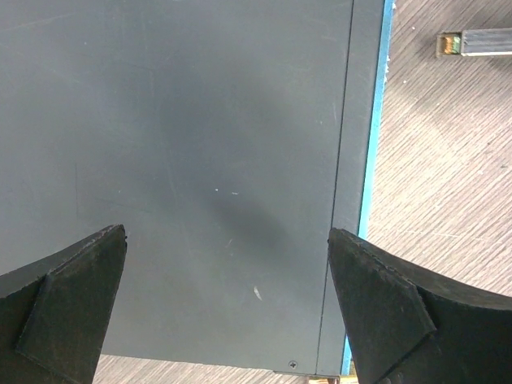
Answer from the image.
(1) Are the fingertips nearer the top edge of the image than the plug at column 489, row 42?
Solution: No.
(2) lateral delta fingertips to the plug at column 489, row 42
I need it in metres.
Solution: Right 0.145 m.
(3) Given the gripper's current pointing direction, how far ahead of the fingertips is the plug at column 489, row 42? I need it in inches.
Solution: Around 4.0 in.
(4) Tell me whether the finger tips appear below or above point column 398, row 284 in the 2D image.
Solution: Above.
